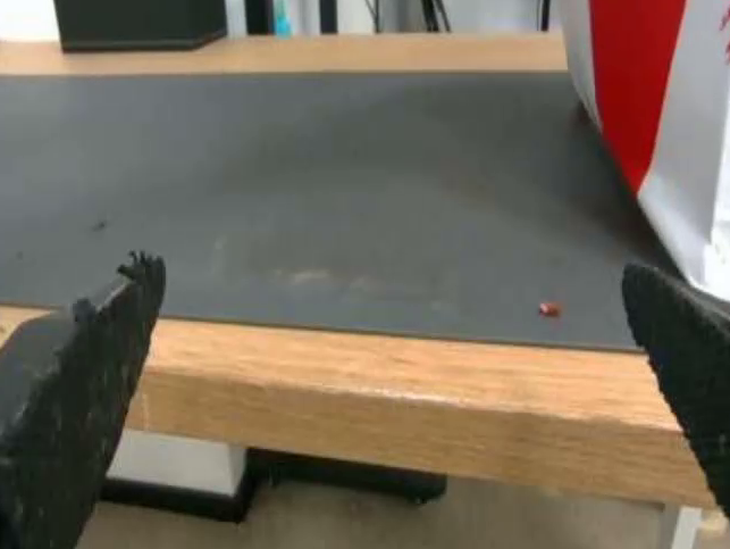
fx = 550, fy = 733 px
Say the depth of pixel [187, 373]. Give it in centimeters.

23.3 cm

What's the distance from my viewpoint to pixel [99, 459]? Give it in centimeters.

9.6 cm

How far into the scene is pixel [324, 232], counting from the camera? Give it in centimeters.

31.2 cm

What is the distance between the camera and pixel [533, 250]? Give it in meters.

0.288 m

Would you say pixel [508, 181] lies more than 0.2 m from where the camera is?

Yes

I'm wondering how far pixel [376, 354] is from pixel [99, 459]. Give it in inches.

5.8 in

